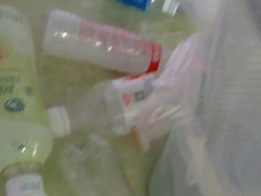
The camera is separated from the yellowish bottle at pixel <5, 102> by 0.323 meters.
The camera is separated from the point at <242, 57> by 0.141 meters.
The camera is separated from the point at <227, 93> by 0.153 meters.
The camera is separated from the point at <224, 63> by 0.153 meters.
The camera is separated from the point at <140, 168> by 0.378 meters.
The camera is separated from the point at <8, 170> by 0.309 meters.
